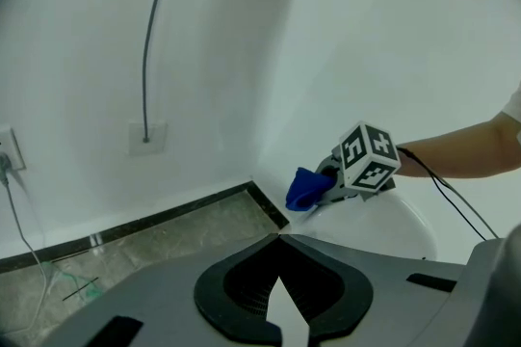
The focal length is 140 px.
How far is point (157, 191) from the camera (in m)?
0.399
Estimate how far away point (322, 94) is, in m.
0.631
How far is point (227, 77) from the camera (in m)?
0.331
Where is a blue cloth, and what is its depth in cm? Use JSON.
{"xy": [308, 186], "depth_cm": 28.3}
